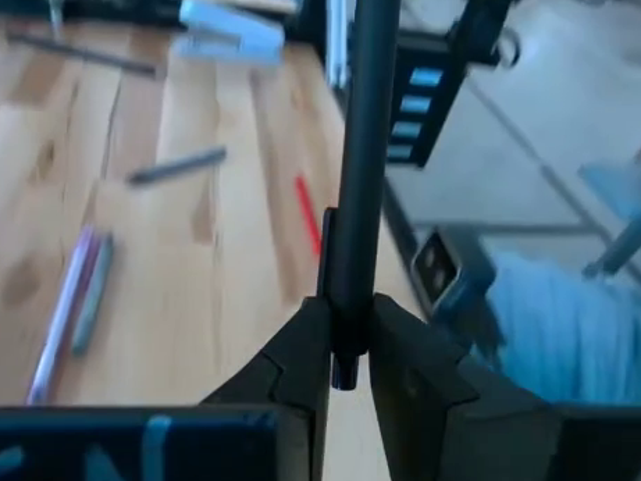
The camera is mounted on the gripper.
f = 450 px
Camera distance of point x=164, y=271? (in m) Approx. 0.291m.
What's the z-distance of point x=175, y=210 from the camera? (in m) Approx. 0.333m.
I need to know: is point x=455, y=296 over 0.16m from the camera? Yep.
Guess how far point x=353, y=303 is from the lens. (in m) Approx. 0.099m.
